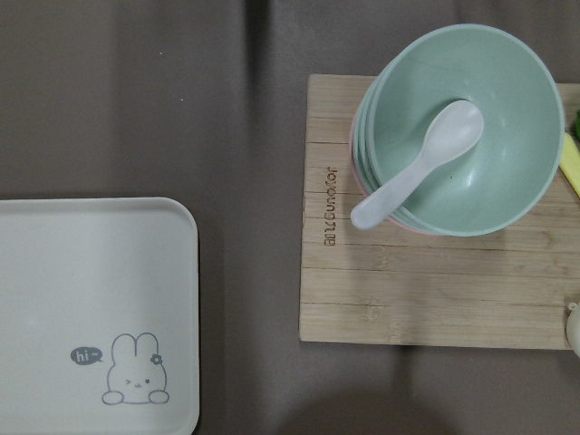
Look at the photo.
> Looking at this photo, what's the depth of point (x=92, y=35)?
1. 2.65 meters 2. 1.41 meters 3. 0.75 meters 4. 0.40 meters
4. 0.40 meters
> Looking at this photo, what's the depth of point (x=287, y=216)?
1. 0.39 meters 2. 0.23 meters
1. 0.39 meters
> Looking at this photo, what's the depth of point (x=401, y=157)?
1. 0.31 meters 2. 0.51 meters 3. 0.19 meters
1. 0.31 meters
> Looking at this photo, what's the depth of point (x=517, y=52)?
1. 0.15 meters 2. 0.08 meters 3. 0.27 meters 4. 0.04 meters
3. 0.27 meters
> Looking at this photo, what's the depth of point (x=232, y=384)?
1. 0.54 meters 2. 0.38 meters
2. 0.38 meters
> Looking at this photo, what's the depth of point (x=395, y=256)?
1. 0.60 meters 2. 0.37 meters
2. 0.37 meters
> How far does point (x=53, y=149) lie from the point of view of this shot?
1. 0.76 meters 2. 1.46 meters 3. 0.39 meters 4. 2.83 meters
3. 0.39 meters
